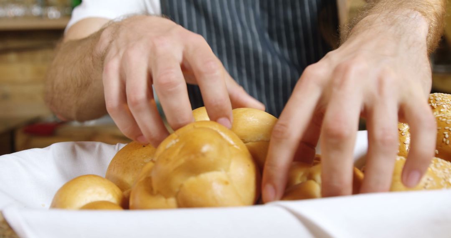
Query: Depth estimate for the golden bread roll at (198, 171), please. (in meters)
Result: 0.411
